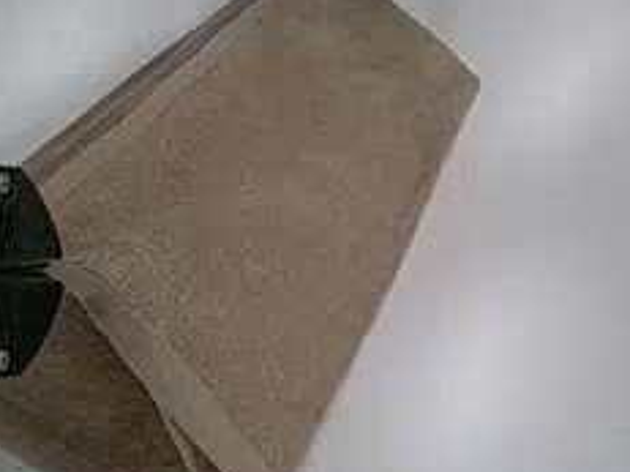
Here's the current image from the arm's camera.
* **towel in view:** Y
* **3D dist point <585, 459> to point <107, 39>:** 16.1 in
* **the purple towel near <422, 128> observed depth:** not in this picture
